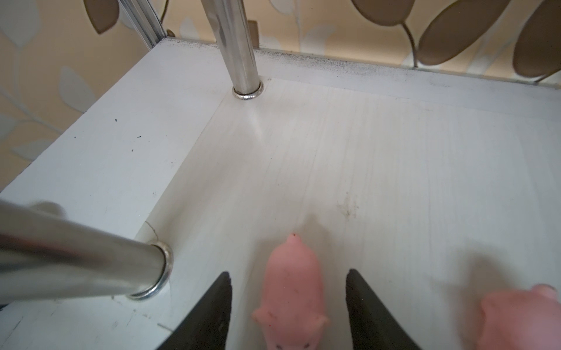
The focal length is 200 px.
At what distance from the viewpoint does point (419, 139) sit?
19.4cm

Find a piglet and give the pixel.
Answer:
[293, 290]

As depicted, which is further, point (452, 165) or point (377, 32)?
point (377, 32)

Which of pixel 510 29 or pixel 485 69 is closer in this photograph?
pixel 510 29

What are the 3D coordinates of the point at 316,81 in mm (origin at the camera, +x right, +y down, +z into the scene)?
(48, -127, 295)

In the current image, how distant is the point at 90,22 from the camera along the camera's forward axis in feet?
1.167

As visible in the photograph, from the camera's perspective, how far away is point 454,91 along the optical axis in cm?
25.9

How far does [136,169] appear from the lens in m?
0.249

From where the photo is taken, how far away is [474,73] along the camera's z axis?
0.951 feet

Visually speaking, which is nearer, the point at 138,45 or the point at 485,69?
the point at 485,69

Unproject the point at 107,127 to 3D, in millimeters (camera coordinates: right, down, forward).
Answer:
(-267, -62, 295)

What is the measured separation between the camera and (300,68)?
1.044 feet

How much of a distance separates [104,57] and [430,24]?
0.565 meters

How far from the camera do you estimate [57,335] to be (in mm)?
166

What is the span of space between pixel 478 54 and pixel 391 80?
0.394 ft

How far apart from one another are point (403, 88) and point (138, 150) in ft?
1.206

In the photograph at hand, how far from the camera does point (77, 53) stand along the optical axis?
35.0 cm

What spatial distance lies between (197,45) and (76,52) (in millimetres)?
204
